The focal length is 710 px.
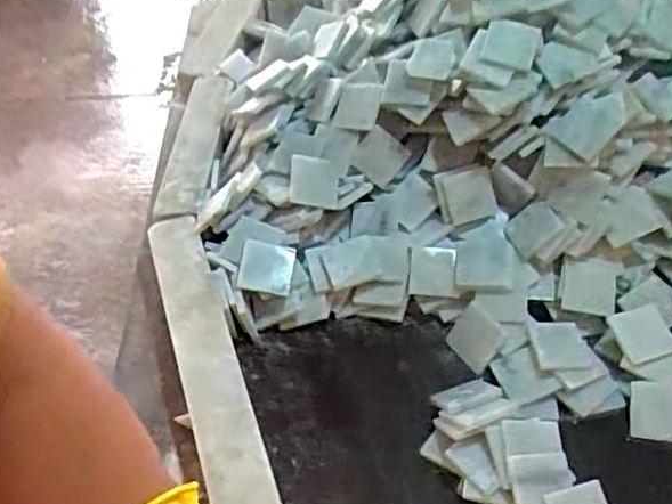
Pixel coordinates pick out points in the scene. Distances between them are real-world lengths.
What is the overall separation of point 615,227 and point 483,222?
125 millimetres

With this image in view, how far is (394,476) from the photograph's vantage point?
0.59 meters

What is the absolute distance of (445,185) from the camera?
70.4 cm

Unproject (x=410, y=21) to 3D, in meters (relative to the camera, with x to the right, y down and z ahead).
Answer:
(0.071, -0.219, 0.677)

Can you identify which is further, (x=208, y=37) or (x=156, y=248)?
(x=208, y=37)

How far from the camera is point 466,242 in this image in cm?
69.5

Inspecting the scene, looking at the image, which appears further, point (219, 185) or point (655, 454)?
point (219, 185)

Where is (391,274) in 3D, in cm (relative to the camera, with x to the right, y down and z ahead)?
(5.4, 2.2, 69.1)

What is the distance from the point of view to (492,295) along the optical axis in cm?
66.8

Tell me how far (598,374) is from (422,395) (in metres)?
0.16

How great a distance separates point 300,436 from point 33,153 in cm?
141.9

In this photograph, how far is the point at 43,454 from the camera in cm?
37.7

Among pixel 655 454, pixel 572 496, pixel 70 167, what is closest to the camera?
pixel 572 496

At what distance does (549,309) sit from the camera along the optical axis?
669 mm

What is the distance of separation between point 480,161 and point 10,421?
0.48m

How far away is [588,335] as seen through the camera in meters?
0.66

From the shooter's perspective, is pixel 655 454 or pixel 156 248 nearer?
pixel 655 454

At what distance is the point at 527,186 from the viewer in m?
0.67

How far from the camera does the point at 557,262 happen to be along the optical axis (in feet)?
2.19

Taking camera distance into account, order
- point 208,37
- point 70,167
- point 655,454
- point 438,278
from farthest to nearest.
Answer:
point 70,167 → point 208,37 → point 438,278 → point 655,454

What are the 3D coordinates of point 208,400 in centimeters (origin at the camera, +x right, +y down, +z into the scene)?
(-10.3, 12.1, 58.7)

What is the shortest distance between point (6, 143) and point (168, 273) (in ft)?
4.36

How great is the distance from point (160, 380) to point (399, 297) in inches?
9.23
